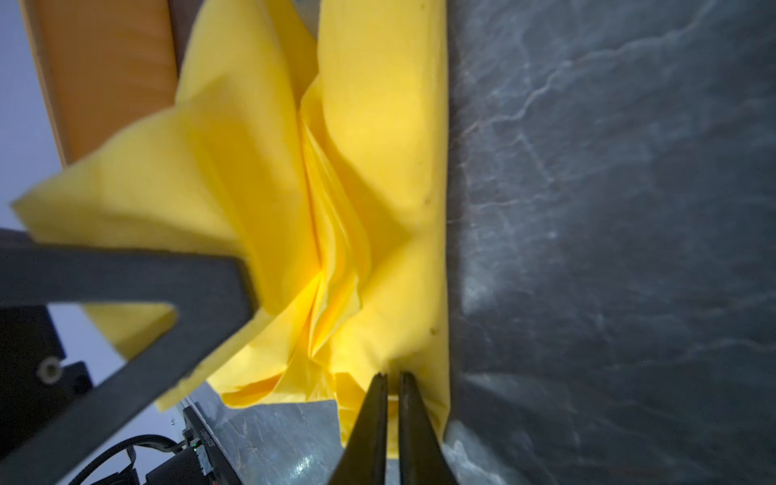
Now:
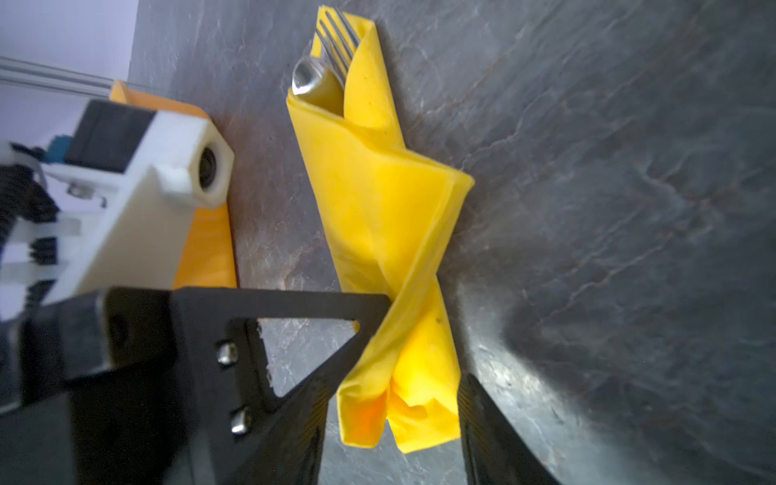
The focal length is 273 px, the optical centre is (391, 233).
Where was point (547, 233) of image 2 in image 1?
[686, 237]
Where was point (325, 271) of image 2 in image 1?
hidden
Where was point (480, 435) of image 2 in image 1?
on the gripper
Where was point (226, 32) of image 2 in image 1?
out of view
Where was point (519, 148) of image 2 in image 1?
[686, 62]
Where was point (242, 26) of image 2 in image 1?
out of view
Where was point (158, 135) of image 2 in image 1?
moved
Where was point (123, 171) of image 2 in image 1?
moved
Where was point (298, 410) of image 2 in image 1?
on the gripper
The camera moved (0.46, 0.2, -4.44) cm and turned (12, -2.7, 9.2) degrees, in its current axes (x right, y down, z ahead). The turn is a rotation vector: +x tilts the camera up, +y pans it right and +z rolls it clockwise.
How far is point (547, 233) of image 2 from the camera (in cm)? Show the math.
In image 1: (686, 237)
Lens distortion: small
Without the rotation = (686, 237) rotated by (-12, 2.7, -9.2) degrees = (719, 245)
Disparity in x = 719 - 547 = 172 px
Pixels from centre = 719 - 391 = 328 px
Depth = (focal length * move right - pixels from centre * move ahead) / disparity = (273 * 0.46 - 328 * (-4.44)) / 172 = (125.58 - (-1456.32)) / 172 = 1581.9 / 172 = 9.2 cm
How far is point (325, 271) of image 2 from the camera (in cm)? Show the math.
In image 1: hidden, so can't triangulate
Estimated depth ≈ 17.7 cm
